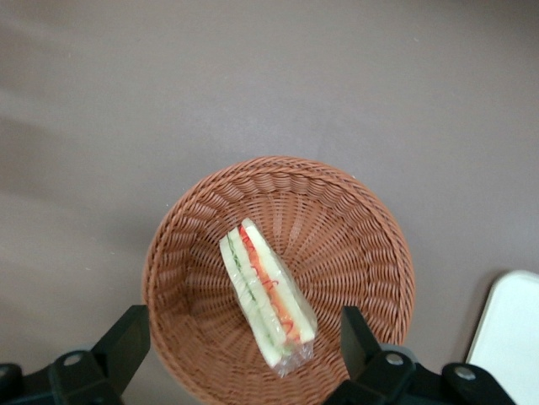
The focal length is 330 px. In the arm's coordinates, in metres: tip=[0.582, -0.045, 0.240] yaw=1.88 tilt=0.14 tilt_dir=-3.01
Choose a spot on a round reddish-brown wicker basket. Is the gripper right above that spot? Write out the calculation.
Round reddish-brown wicker basket: at (339, 240)
Going straight down, the gripper lands at: (255, 254)
Offset right in the image ≈ 0.099 m
Offset up in the image ≈ 0.005 m
Image right, in the arm's axes = (cos(yaw), sin(yaw)) = (cos(1.88), sin(1.88)) = (-0.304, 0.953)
Image up, in the arm's axes = (-sin(yaw), cos(yaw)) = (-0.953, -0.304)
Move = offset right * image right + offset up * image up = 0.099 * (-0.304, 0.953) + 0.005 * (-0.953, -0.304) = (-0.035, 0.093) m
New position = tip + move = (0.582, -0.045) + (-0.035, 0.093) = (0.547, 0.048) m
Length of the move = sqrt((-0.035)^2 + 0.093^2) = 0.099 m
Lined up (within 0.02 m)? 0.099 >= 0.02, so no
